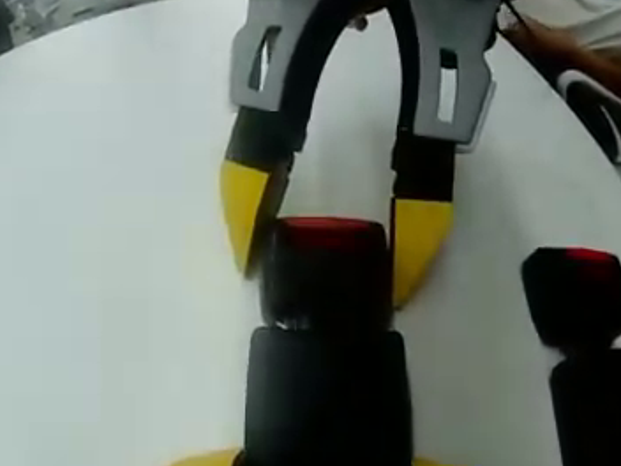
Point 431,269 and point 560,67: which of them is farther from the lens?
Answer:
point 560,67
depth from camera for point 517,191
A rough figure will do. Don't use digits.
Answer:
twenty-one centimetres
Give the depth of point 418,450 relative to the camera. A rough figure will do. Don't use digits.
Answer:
twelve centimetres
